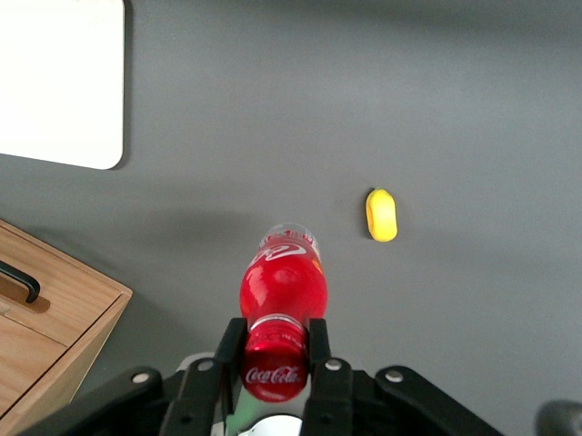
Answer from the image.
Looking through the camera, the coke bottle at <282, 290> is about 17.5 cm away.
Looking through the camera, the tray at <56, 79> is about 50.7 cm away.
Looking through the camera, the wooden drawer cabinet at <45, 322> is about 46.7 cm away.
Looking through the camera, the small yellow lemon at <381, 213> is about 53.0 cm away.
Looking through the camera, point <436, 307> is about 63.3 cm away.
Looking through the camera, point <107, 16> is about 48.2 cm away.
